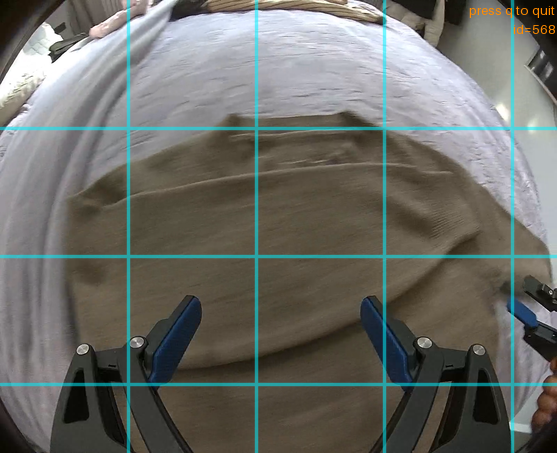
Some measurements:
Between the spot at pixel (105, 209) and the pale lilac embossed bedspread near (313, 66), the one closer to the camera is the spot at pixel (105, 209).
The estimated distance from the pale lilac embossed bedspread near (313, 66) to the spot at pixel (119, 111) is 27.1 centimetres.
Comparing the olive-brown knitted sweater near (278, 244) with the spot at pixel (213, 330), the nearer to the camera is the spot at pixel (213, 330).
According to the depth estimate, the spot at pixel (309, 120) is 18.8 centimetres from the camera.
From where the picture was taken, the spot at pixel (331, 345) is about 12.9 centimetres away.
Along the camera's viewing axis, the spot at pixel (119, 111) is 19.0 centimetres out.
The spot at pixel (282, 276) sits 14.3 centimetres from the camera.
